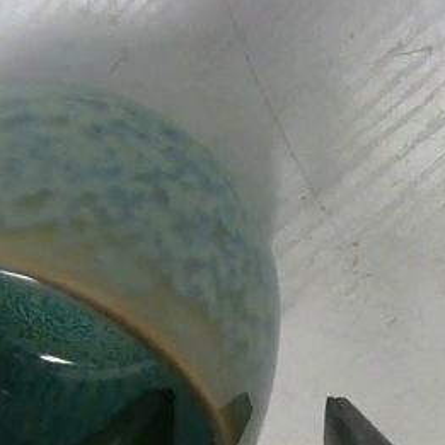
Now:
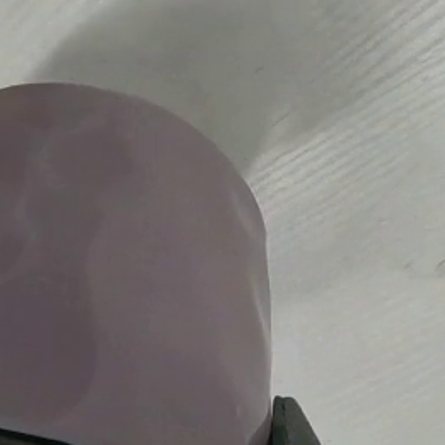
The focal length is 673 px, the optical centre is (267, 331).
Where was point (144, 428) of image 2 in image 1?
moved
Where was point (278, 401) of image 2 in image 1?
on the gripper
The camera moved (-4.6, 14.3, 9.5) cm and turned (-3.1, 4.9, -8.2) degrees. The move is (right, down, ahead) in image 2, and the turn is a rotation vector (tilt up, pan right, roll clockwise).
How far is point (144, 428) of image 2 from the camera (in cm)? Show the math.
Match in image 1: it moved, so can't triangulate
Depth ≈ 8.9 cm
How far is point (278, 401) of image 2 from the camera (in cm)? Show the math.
Match in image 1: it moves with the camera, so can't triangulate
Depth ≈ 13.5 cm
